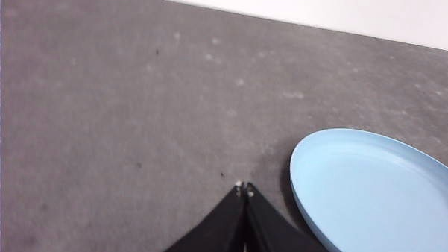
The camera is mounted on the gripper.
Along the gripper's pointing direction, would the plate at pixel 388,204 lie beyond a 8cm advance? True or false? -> True.
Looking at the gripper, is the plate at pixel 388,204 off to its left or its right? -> Right.
